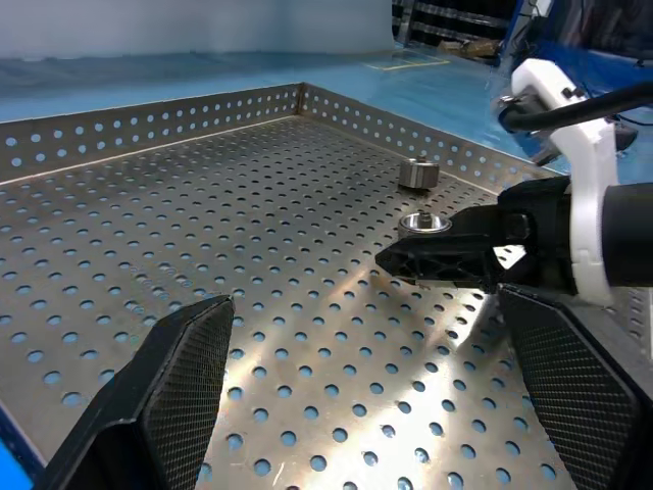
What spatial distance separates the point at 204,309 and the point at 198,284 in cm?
13.9

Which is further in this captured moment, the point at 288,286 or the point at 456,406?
the point at 288,286

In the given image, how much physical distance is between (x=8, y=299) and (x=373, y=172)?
29.9 cm

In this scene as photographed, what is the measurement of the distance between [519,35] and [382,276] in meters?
1.164

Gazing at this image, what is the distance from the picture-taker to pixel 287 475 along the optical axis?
5.75 inches

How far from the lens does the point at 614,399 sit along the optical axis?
0.205ft

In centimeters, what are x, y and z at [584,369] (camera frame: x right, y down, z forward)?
(4.5, 2.1, 7.0)

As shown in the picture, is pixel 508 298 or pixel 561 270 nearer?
pixel 508 298

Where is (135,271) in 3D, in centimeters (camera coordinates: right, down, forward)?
(-10.7, 1.3, 22.2)

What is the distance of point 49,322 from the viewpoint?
0.186 metres

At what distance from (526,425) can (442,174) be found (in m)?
0.293

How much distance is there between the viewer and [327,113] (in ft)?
1.576

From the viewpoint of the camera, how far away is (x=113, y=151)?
0.323 meters

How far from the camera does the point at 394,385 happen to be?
18.7 centimetres

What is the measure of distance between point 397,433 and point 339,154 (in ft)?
0.990

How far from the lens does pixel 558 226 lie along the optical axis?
0.178 m

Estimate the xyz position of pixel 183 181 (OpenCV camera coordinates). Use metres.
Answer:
(-0.112, -0.052, 0.312)

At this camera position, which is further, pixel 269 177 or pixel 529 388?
pixel 269 177

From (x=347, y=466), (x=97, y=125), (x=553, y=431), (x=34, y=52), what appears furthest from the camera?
(x=34, y=52)

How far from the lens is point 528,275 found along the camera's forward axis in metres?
0.199

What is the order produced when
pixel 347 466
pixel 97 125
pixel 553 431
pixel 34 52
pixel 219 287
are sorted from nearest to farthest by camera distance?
1. pixel 553 431
2. pixel 347 466
3. pixel 219 287
4. pixel 97 125
5. pixel 34 52

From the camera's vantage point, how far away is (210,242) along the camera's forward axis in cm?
25.4

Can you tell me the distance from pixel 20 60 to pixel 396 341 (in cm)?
56.6
